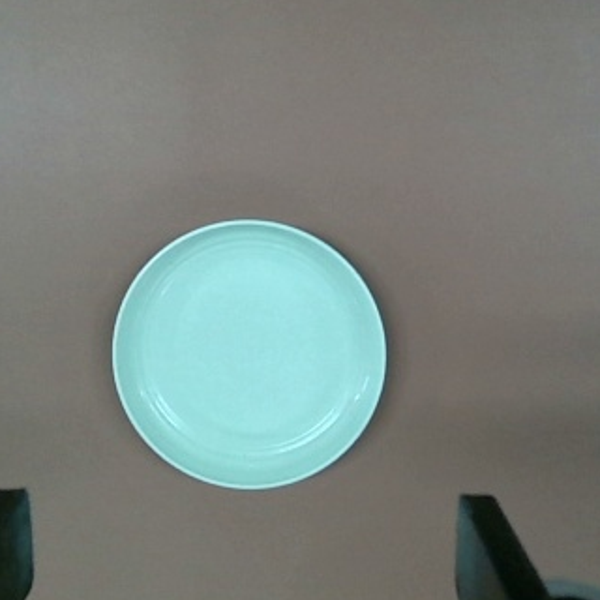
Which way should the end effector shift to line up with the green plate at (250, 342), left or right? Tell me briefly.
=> Looks like left.
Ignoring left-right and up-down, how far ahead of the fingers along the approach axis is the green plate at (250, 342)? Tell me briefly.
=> 37.8 centimeters along the approach axis.
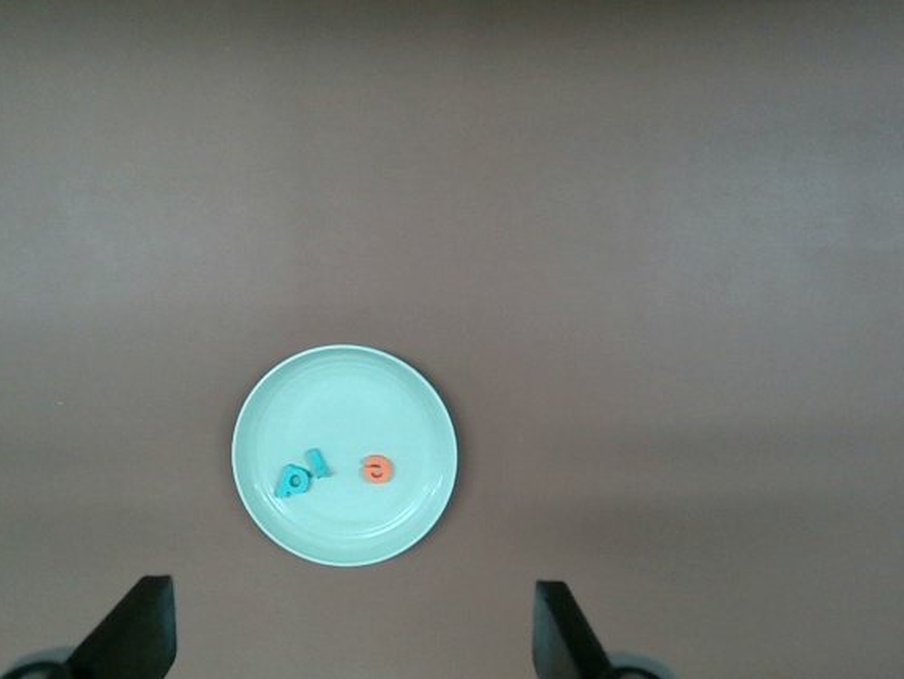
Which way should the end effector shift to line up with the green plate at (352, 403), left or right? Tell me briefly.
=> Looks like left.
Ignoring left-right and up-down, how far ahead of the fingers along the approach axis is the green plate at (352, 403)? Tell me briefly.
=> 39.2 centimeters along the approach axis.
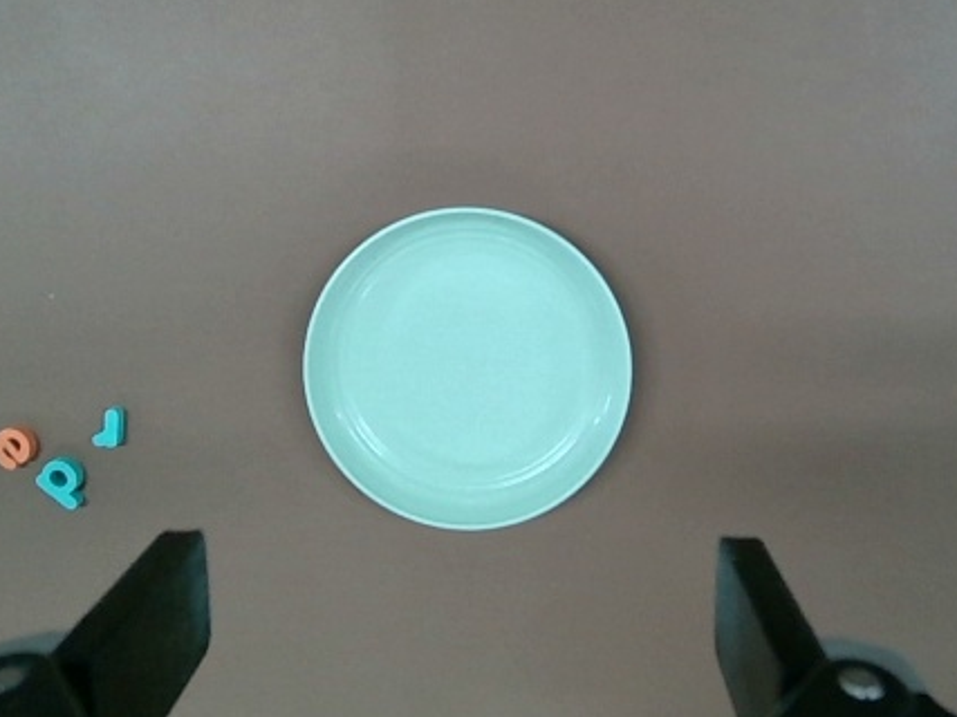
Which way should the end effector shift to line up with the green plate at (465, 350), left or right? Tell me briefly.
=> Looks like left.
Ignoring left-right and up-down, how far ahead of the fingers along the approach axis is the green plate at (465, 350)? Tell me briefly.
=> 37.6 centimeters along the approach axis.
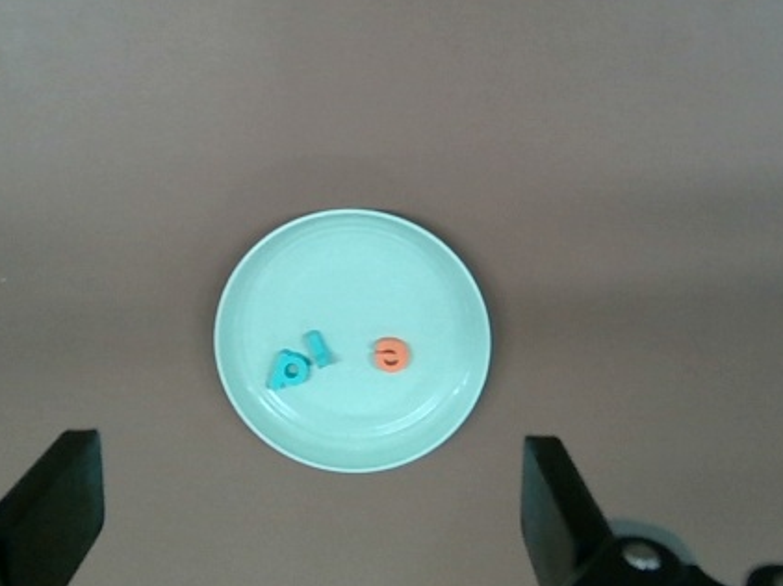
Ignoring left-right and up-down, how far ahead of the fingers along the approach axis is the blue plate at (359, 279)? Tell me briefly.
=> 36.2 centimeters along the approach axis.
